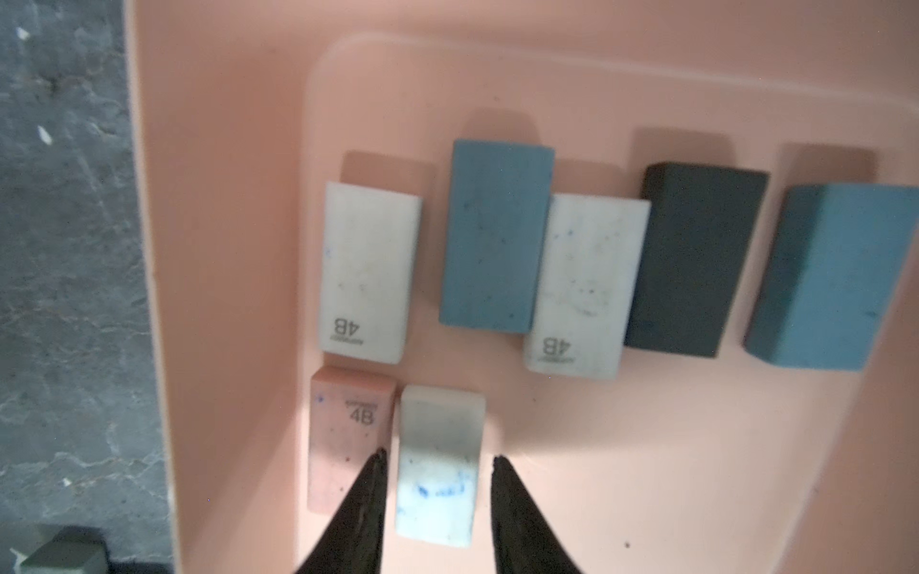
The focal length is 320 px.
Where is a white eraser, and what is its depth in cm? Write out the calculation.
Location: (438, 478)
Edge pixels: (429, 542), (444, 389)
Size in the image = √((444 - 429)² + (542 - 389)²) = 154 px
True size ≈ 4.7 cm
Depth = focal length · true size / size in the image = 320 · 4.7 / 154 = 9.8 cm
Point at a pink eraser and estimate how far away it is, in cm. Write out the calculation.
Location: (349, 437)
Edge pixels: (308, 438), (386, 448)
Size in the image = √((386 - 308)² + (448 - 438)²) = 79 px
True size ≈ 2.4 cm
Depth = focal length · true size / size in the image = 320 · 2.4 / 79 = 9.7 cm
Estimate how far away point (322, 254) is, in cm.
8.9
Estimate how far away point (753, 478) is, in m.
0.106
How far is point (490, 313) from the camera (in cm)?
9.0
